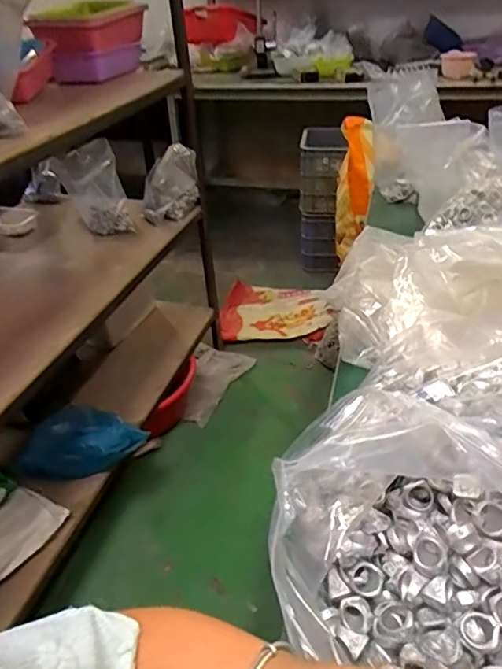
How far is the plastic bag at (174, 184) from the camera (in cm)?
145.2
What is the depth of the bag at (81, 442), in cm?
126.2
